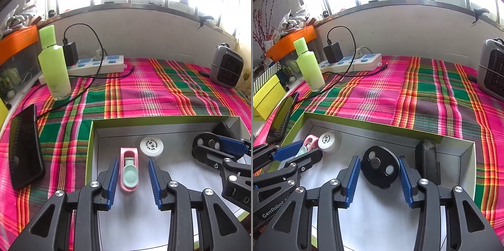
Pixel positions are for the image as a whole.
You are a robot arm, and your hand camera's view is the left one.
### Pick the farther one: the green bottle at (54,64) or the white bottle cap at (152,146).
green bottle

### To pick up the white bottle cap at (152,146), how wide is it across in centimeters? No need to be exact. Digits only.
3

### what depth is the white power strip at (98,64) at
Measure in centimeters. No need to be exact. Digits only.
26

